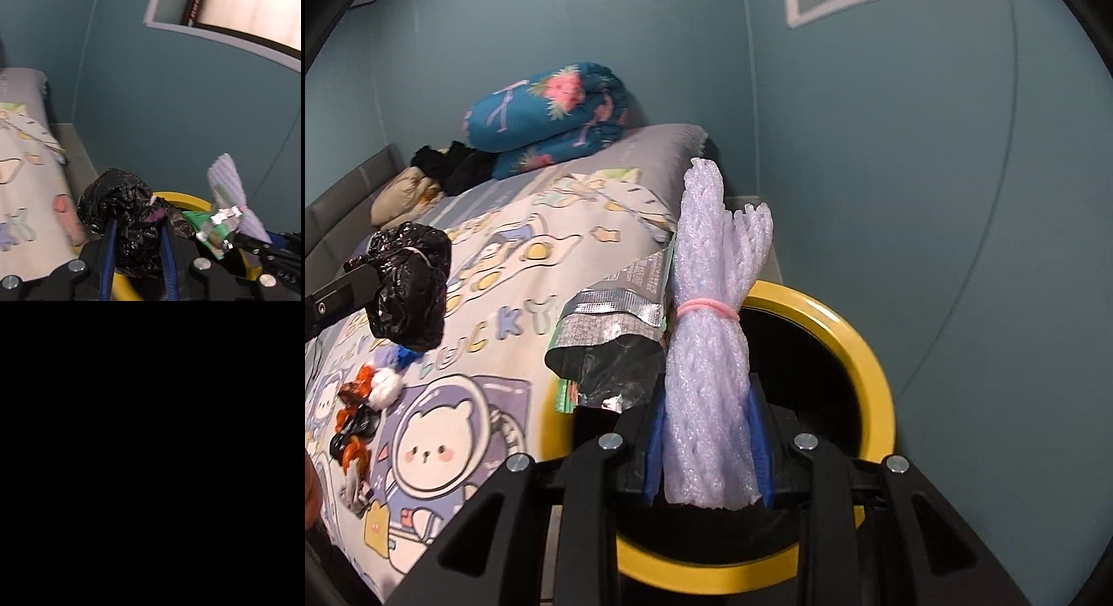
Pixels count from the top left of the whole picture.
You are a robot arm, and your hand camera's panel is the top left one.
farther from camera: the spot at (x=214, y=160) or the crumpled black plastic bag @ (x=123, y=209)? spot at (x=214, y=160)
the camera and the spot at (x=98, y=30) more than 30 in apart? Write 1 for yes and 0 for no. 1
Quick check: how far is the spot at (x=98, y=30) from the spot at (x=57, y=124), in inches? 32.1
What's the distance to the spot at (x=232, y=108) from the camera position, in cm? 49.2
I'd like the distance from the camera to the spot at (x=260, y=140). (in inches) 17.1
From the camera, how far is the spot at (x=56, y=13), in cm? 118.7
